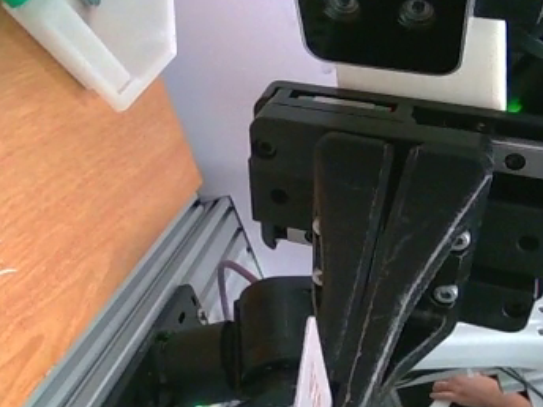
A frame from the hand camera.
<question>am i right that the spot at [161, 193] is further from camera than the spot at [164, 52]
(Y/N)</question>
<answer>Y</answer>
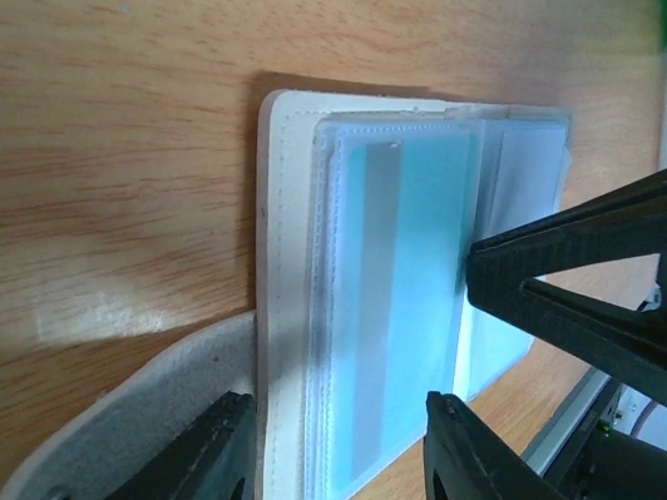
<question>am i right that the spot at [62, 137] is further from camera than the spot at [456, 307]
(Y/N)</question>
<answer>N</answer>
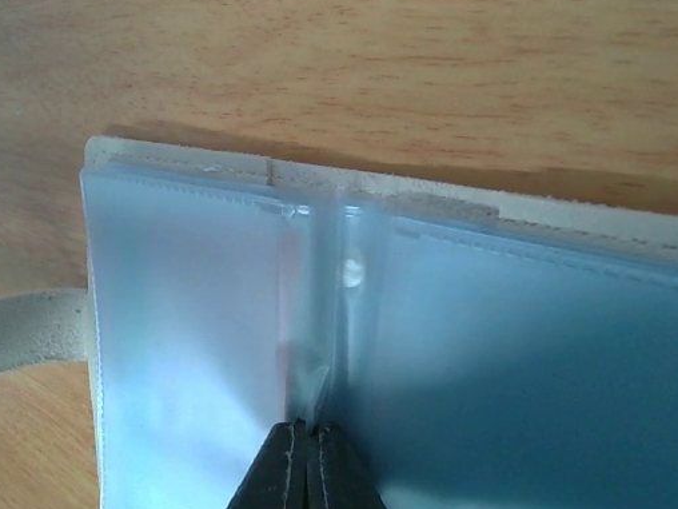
<question>am i right that the spot at [7, 408] is further from camera than the spot at [625, 198]
(Y/N)</question>
<answer>Y</answer>
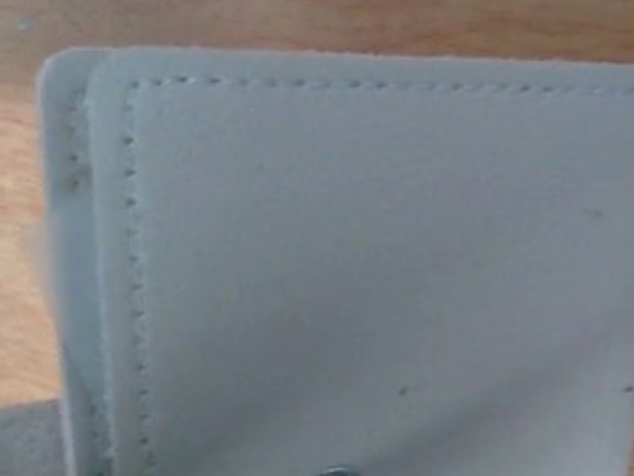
<question>am i right that the spot at [432, 379] is further from camera than the spot at [9, 11]
(Y/N)</question>
<answer>N</answer>
